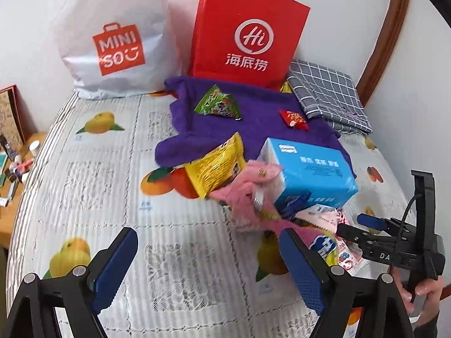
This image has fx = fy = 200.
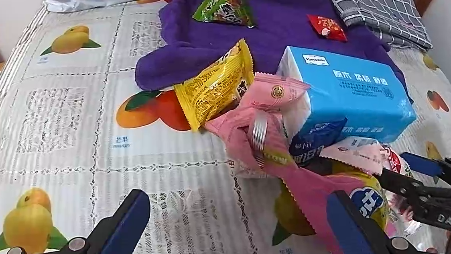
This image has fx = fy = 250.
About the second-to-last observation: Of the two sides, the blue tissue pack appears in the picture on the right.
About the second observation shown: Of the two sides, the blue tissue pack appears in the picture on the right.
